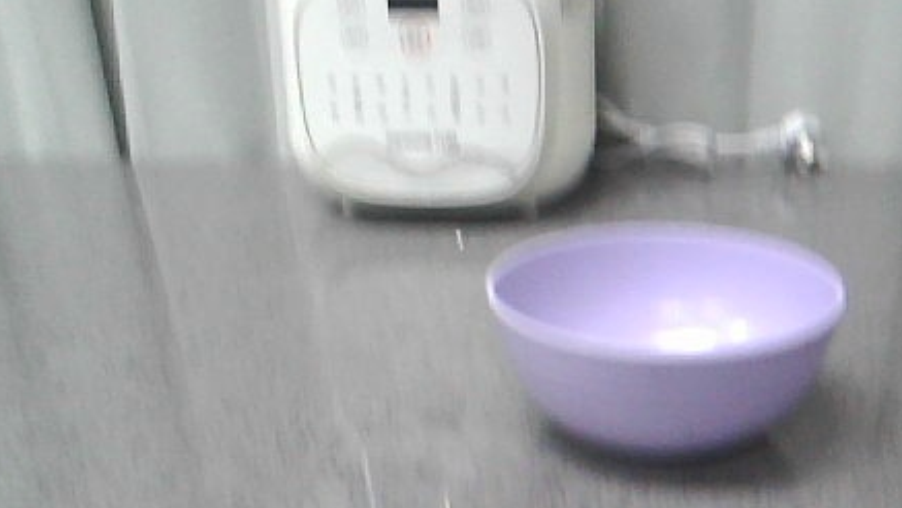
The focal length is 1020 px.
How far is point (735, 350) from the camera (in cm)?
33.0
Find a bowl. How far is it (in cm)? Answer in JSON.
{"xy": [669, 333], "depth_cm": 44.0}
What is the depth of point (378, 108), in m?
0.624
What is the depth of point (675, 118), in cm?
80.7
